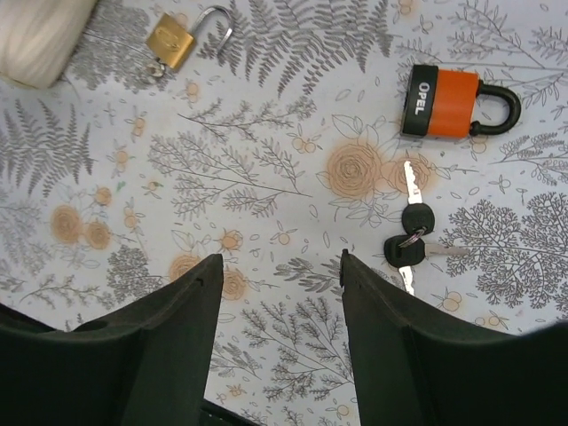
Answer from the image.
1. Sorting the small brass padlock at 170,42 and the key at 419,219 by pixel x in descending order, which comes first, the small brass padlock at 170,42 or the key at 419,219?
The key
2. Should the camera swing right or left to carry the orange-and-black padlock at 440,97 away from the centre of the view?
Left
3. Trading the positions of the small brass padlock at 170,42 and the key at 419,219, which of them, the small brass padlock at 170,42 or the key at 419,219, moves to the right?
The small brass padlock
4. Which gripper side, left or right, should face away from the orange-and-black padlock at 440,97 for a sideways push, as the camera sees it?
Left
